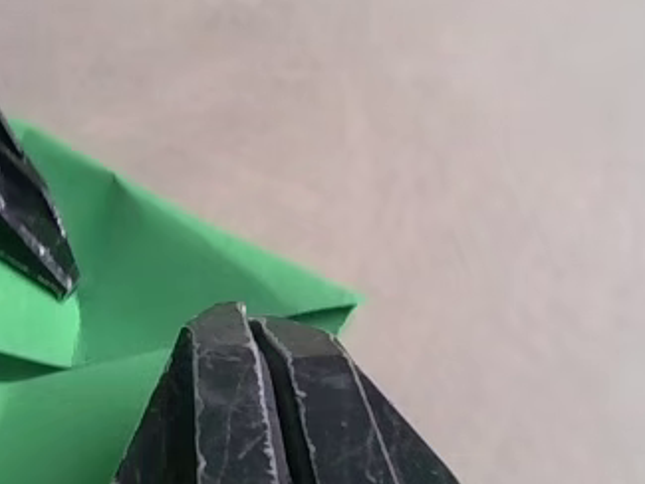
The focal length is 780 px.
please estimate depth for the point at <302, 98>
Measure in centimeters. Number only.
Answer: 17.2
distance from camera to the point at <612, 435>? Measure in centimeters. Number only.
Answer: 12.2
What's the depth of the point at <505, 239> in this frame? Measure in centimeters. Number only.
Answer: 14.6
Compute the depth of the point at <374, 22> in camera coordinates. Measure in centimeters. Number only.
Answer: 18.9
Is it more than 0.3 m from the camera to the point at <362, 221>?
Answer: No.
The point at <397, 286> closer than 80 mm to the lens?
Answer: No.
